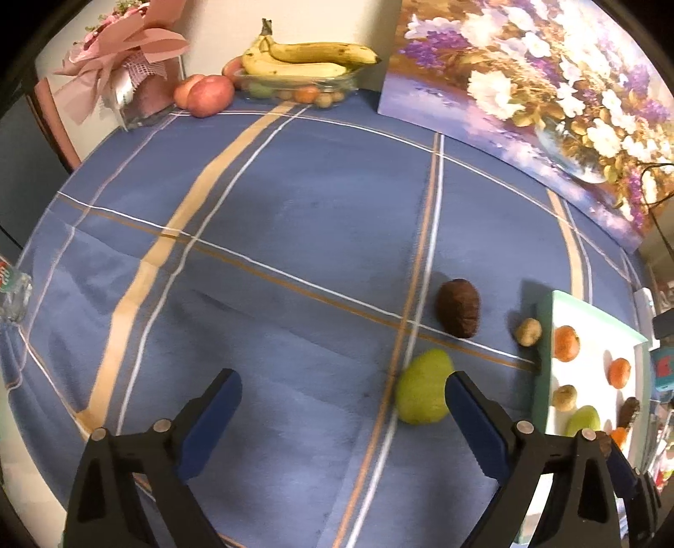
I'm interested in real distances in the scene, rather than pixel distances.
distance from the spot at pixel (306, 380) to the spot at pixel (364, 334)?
51 millimeters.
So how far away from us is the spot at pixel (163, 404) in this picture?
147 millimeters.
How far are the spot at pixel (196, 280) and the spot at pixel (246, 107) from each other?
301 millimeters.
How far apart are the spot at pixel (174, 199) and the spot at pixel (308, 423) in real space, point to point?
248 millimeters.
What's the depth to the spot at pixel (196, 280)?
186 millimeters.
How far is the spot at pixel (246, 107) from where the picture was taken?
300 millimeters.
